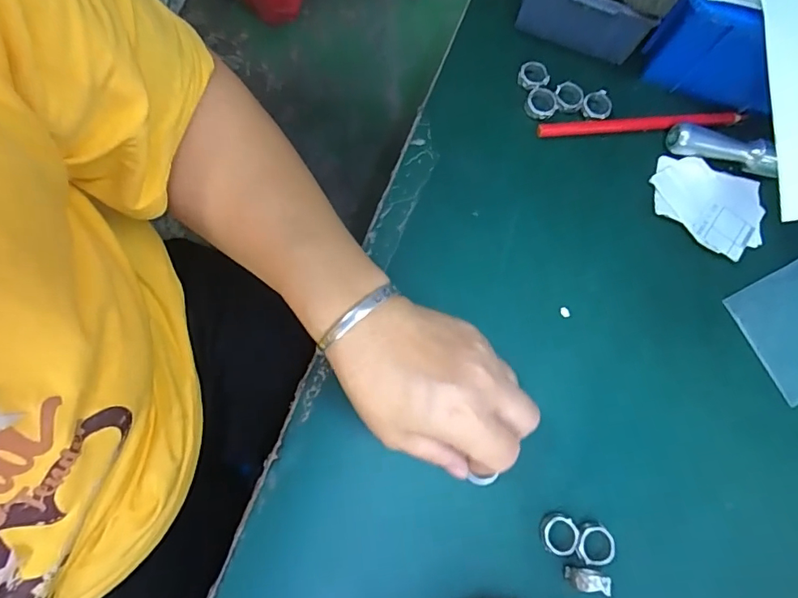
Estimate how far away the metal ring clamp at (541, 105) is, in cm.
34.8
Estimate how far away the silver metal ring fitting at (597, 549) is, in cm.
27.6
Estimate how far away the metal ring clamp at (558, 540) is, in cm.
27.6
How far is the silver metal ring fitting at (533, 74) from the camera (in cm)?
35.0
